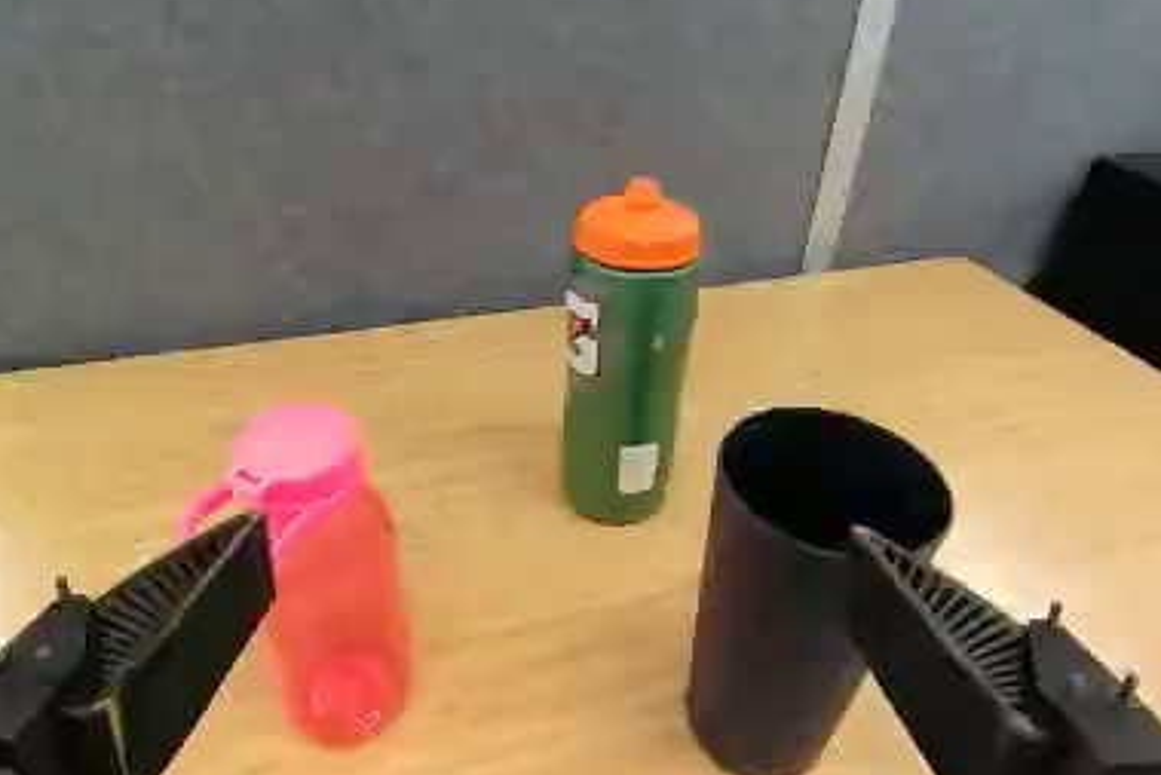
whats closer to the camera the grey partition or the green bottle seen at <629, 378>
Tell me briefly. The green bottle.
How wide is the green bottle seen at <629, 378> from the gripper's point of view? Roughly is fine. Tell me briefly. 0.07 meters wide.
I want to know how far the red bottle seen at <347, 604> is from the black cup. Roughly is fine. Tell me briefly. Somewhere around 0.18 meters.
